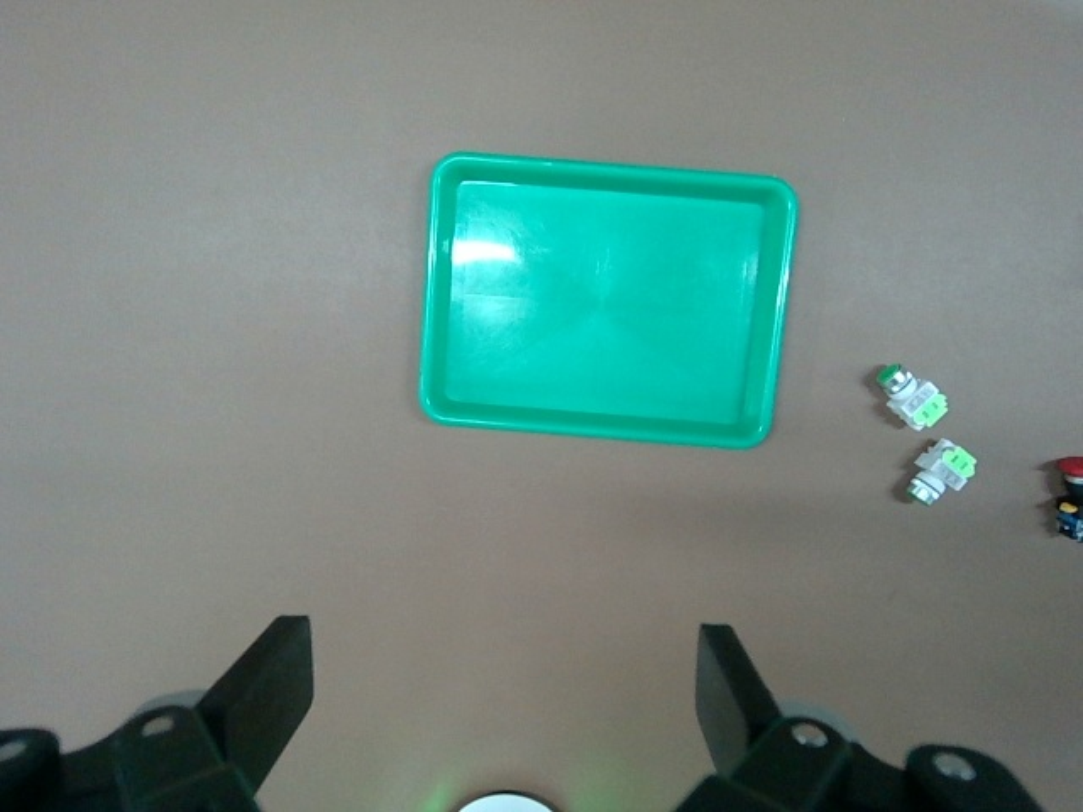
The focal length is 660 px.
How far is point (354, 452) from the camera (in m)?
0.659
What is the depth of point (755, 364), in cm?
62.8
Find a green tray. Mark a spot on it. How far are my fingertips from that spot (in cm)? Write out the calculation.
Where the fingertips would meet: at (505, 661), depth ≈ 16.4 cm
Green tray: at (606, 300), depth ≈ 63.2 cm
Ahead = object depth - fingertip depth = 63.2 - 16.4 = 46.8 cm
Right of the fingertips ≈ 6.8 cm
Down from the fingertips ≈ -17.1 cm
Total distance = sqrt(ahead^2 + right^2 + down^2) = sqrt(46.8^2 + 6.8^2 + (-17.1)^2) = 50.3 cm
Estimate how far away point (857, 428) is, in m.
0.647
